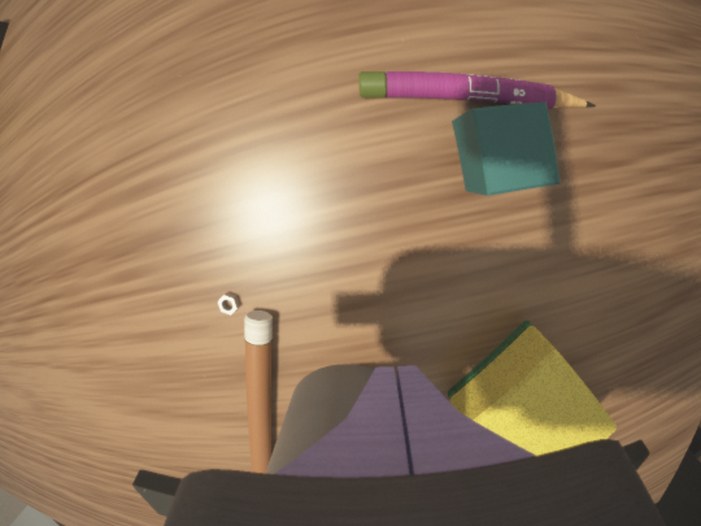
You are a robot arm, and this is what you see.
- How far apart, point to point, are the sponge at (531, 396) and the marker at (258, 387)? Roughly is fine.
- 5 inches
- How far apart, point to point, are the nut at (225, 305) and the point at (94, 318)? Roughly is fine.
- 4 inches
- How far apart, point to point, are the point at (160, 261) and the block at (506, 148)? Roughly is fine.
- 7 inches
